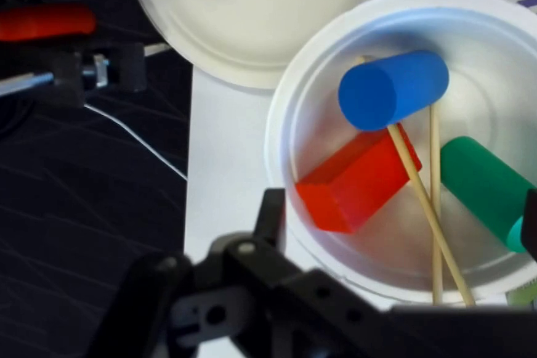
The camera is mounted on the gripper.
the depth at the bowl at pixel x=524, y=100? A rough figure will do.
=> About 23 cm.
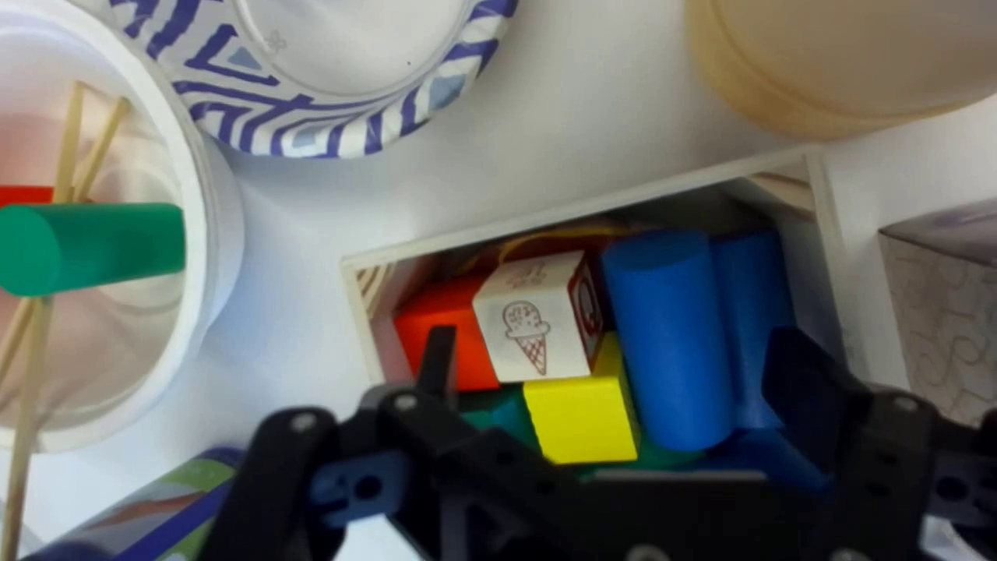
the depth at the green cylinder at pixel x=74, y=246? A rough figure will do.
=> About 18 cm.
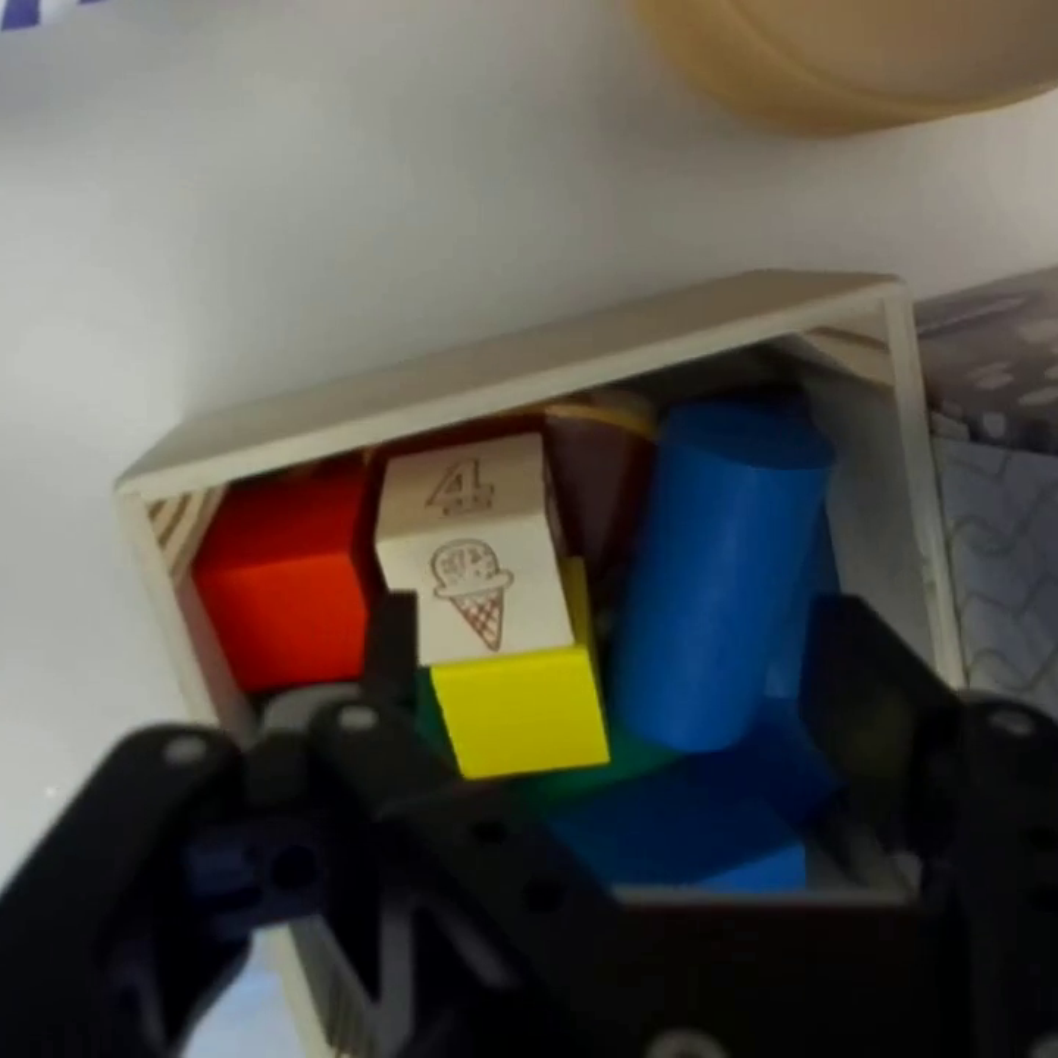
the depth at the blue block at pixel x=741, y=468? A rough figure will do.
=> About 18 cm.
